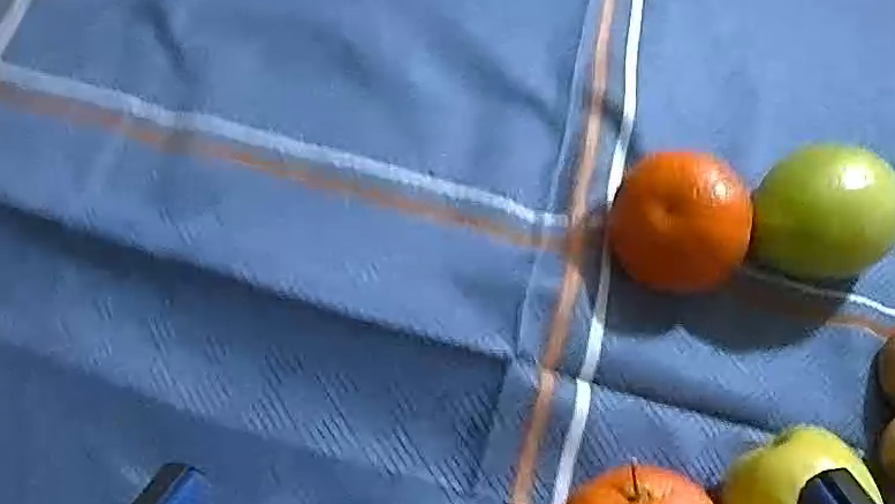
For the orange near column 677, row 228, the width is thirty-six millimetres.
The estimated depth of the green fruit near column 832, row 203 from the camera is one hundred sixty-seven millimetres.
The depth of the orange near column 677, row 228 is one hundred sixty-six millimetres.
